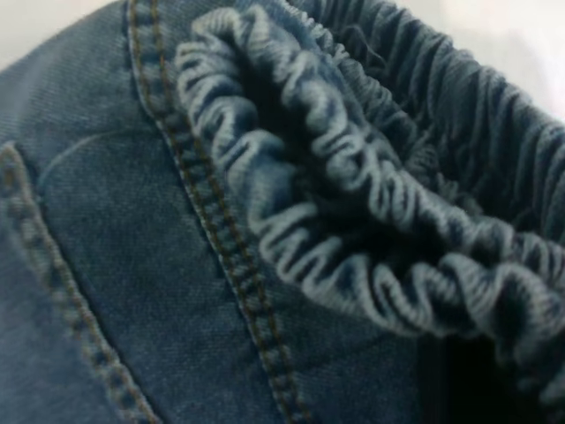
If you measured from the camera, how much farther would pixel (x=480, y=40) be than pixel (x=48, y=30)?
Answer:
13.4cm.
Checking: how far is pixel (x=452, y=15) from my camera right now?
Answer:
43.3cm.
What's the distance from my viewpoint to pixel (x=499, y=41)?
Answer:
44.8cm.
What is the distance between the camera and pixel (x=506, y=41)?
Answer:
45.2cm.
